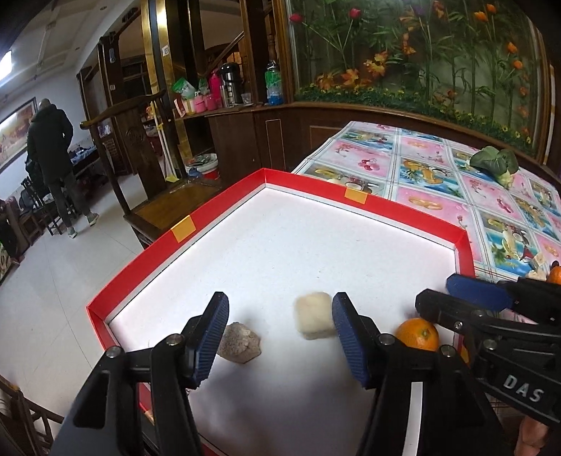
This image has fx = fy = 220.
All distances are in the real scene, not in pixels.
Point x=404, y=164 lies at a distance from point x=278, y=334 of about 39cm.
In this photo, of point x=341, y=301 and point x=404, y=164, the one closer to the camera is point x=341, y=301.
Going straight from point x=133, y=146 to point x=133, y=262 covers 92cm.
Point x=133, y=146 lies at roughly 79cm from the camera.
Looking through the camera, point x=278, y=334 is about 13cm away.
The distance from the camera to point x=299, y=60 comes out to 114cm.
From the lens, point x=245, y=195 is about 26cm away.
